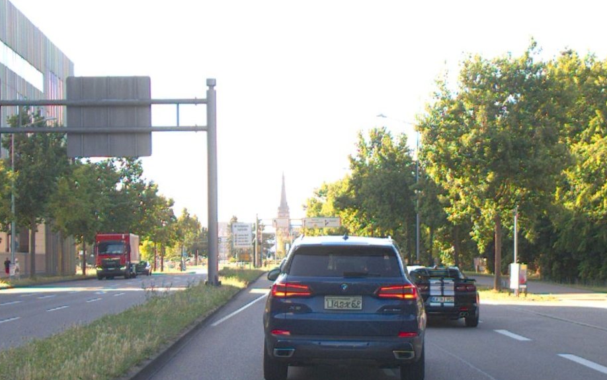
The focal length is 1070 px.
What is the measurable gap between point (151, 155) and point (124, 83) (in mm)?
2868

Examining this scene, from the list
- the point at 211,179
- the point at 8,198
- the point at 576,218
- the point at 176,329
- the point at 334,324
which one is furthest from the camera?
the point at 8,198

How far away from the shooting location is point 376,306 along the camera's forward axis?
11.8 m

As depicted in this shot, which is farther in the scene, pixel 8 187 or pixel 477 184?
pixel 8 187

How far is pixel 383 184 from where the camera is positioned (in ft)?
233

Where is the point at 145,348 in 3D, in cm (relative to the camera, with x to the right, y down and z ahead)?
(-216, 206, 1452)

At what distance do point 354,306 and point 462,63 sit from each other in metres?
33.5

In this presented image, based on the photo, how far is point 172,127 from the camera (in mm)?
41484

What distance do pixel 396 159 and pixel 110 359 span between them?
62.4m

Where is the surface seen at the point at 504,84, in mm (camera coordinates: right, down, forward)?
(8206, -4093, 43731)

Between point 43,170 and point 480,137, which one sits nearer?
point 480,137

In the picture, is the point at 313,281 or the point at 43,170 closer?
the point at 313,281

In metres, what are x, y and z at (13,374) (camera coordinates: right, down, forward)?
(-2.98, 1.80, 10.92)

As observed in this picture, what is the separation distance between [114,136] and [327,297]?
101ft

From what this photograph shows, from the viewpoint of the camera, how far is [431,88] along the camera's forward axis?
43723 millimetres

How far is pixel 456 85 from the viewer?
145 ft

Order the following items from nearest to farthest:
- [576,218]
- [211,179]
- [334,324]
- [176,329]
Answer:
1. [334,324]
2. [176,329]
3. [211,179]
4. [576,218]

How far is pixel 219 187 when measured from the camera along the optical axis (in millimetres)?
41249

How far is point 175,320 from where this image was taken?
2071 cm

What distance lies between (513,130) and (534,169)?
6.14ft

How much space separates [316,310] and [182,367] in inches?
133

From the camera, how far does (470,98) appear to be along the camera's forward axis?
43494 mm

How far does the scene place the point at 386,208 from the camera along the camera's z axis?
7574 centimetres
